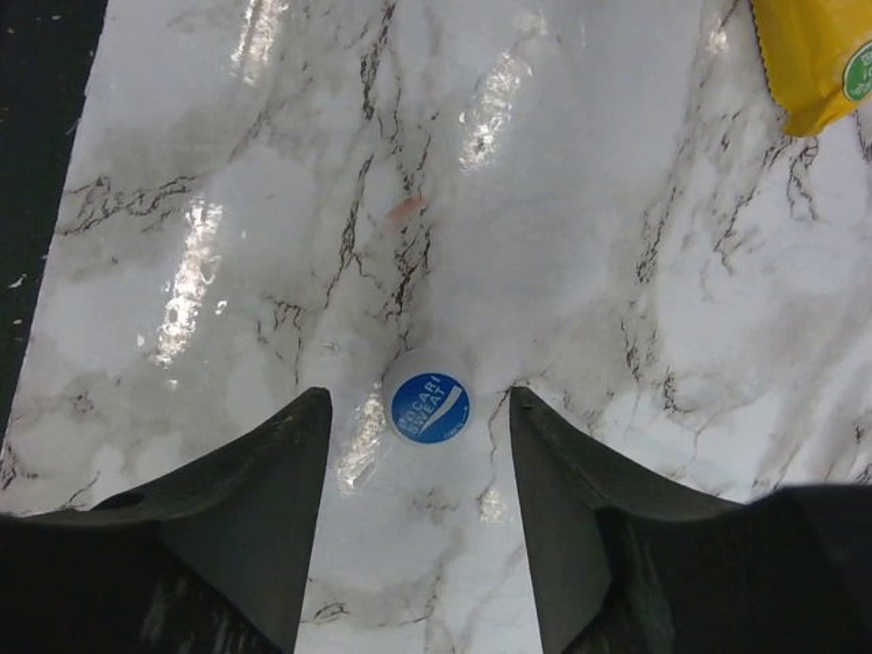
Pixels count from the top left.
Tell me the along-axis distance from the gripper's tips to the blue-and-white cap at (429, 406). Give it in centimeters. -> Looks like 0.8 cm.
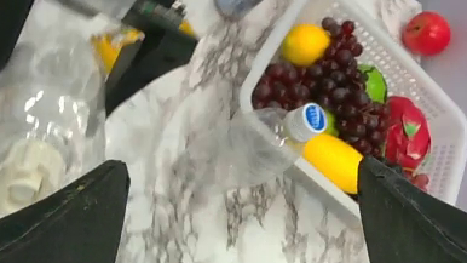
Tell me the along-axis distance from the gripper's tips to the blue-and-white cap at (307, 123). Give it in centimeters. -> Looks like 18.6 cm.
